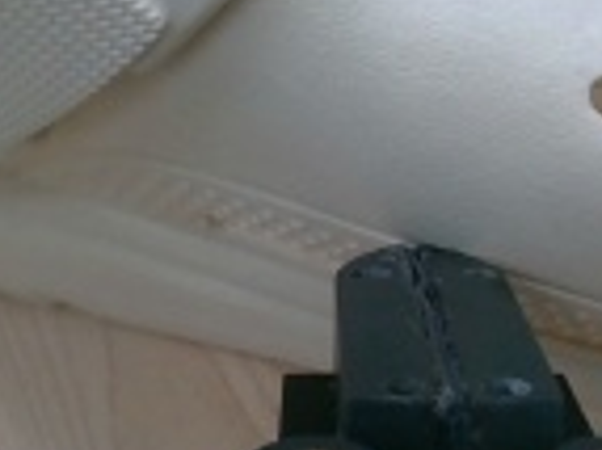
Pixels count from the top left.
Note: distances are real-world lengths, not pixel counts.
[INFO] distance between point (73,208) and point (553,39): 0.07 m.
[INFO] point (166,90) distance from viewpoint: 0.12 m.
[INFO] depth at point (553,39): 0.09 m.
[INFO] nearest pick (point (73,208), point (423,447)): Point (423,447).
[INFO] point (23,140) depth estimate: 0.12 m.
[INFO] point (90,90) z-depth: 0.10 m.
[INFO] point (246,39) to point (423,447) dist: 0.06 m.
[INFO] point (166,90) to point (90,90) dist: 0.02 m.
